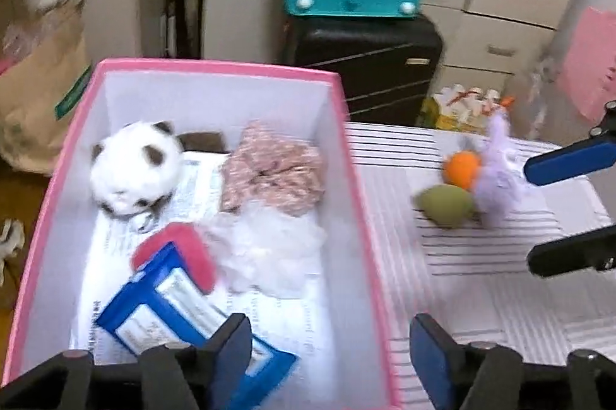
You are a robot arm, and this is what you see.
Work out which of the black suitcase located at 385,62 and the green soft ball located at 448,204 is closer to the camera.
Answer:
That's the green soft ball.
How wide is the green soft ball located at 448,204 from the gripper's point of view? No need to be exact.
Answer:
roughly 5 cm
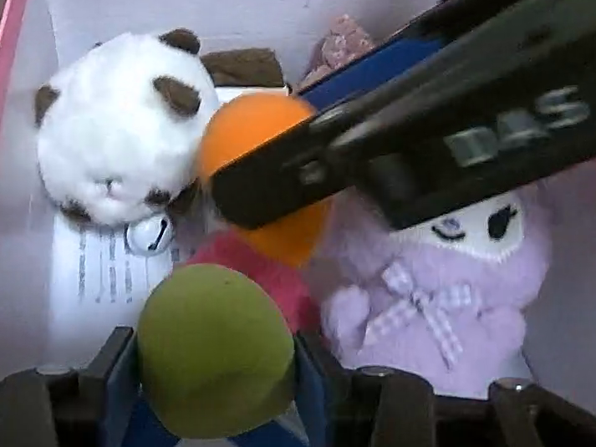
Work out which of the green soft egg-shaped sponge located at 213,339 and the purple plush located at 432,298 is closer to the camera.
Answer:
That's the green soft egg-shaped sponge.
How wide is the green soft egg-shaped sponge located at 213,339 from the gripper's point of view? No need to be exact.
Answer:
roughly 3 cm
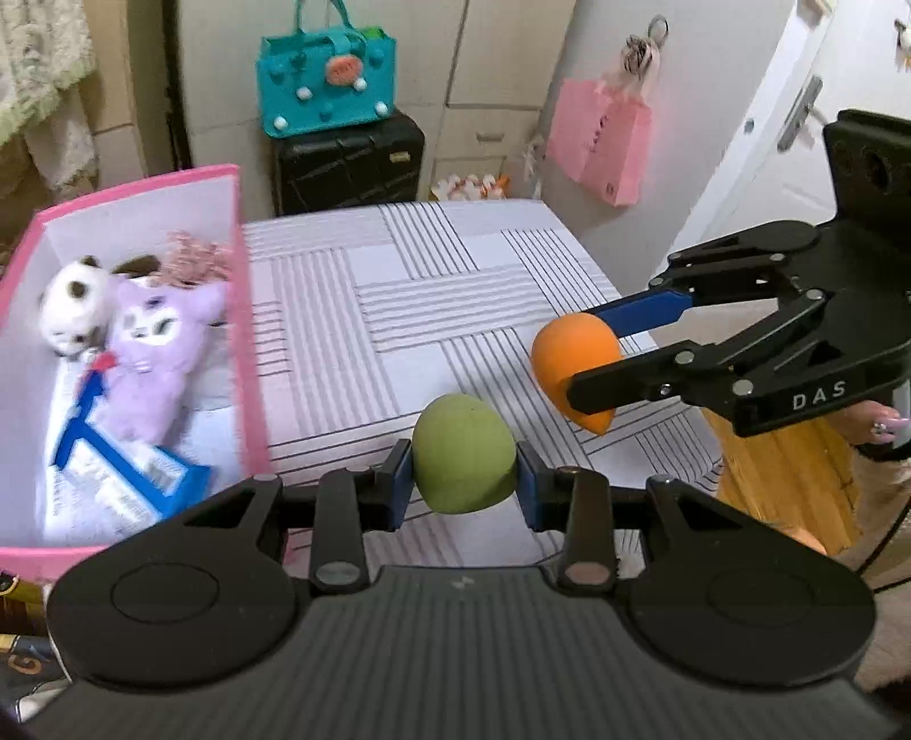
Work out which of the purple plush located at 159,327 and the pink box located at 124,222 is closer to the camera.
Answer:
That's the purple plush.
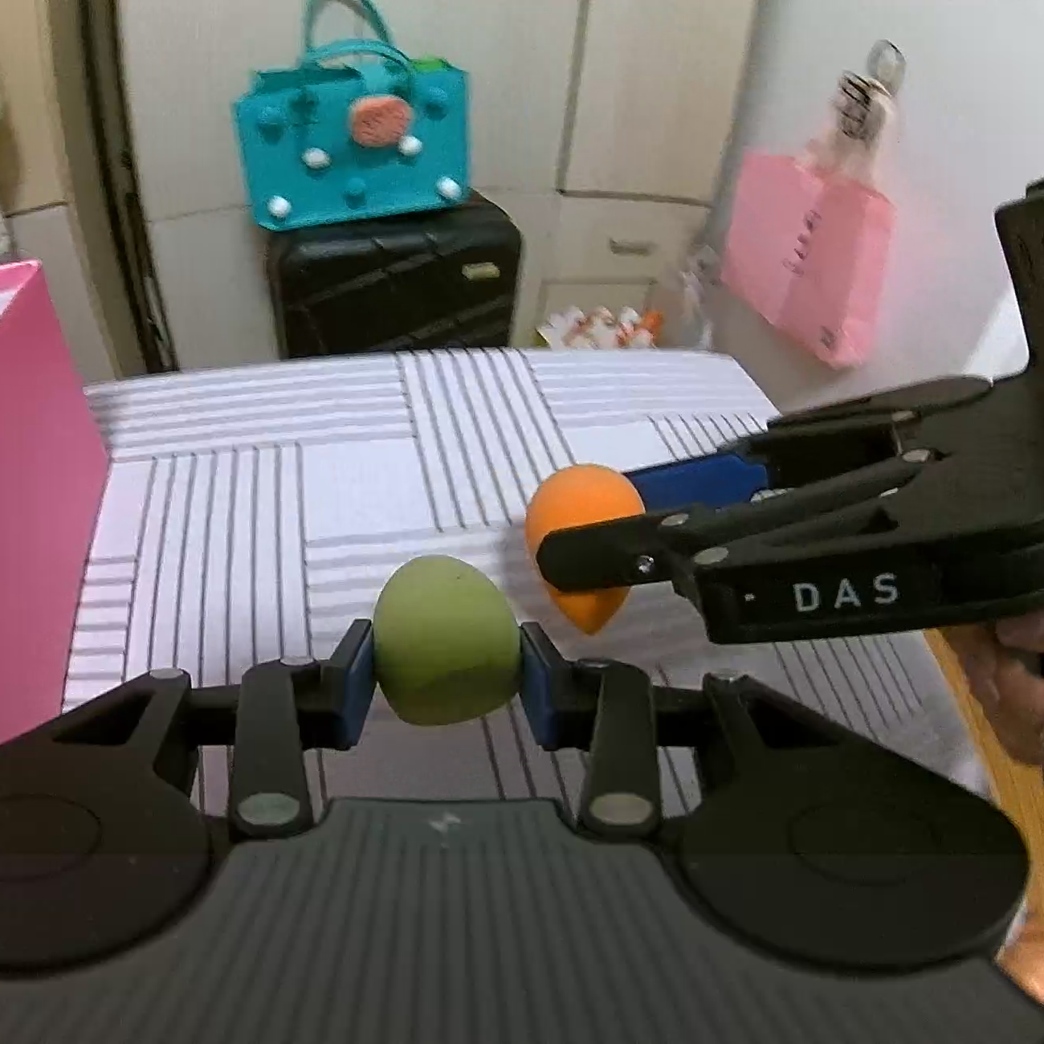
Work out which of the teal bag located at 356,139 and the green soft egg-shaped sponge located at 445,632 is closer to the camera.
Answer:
That's the green soft egg-shaped sponge.
